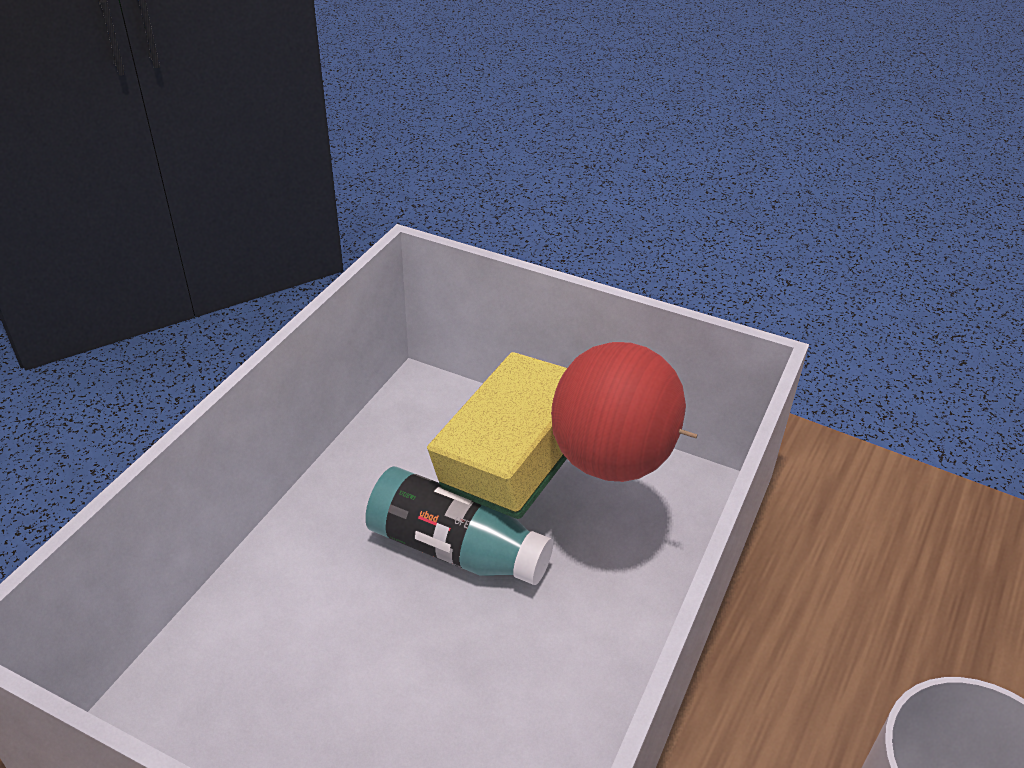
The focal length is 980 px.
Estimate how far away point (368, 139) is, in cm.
268.5
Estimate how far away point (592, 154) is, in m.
2.65
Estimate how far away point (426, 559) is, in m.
0.63
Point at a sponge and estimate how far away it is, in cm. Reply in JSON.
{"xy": [502, 438], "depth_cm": 58.3}
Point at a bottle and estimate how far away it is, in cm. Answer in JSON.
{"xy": [454, 528], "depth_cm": 59.5}
